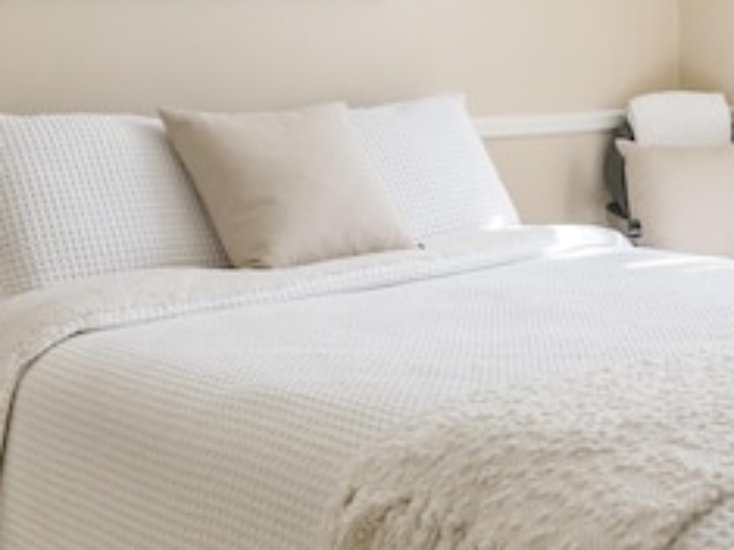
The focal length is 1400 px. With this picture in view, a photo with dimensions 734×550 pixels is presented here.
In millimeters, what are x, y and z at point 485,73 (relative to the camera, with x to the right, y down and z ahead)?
(359, -610, 4201)

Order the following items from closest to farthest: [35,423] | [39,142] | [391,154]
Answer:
[35,423]
[39,142]
[391,154]

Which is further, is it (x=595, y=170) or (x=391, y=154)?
(x=595, y=170)

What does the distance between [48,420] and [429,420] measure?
2.66ft

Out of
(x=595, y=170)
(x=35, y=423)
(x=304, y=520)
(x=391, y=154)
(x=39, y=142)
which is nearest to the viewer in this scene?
(x=304, y=520)

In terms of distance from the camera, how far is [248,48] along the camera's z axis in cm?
361

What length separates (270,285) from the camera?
8.92 feet

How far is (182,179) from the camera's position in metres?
3.07

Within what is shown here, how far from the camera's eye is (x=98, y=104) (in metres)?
3.35

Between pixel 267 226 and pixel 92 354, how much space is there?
676mm

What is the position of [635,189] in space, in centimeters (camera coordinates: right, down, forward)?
(83, -26, 428)

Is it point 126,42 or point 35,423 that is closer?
point 35,423

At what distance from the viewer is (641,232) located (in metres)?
4.25

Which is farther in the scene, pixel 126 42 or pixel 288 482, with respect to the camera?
pixel 126 42

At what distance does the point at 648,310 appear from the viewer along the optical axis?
2496 mm

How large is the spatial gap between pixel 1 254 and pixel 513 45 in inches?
77.5

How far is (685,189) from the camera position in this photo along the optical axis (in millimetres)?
4185

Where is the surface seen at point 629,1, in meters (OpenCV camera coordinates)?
(0.88, -0.92, 4.60)

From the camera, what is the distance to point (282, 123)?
125 inches

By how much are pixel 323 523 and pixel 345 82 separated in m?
2.21

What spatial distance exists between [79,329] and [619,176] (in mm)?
2407

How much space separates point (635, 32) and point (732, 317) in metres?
2.42

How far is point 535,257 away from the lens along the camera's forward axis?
10.3ft
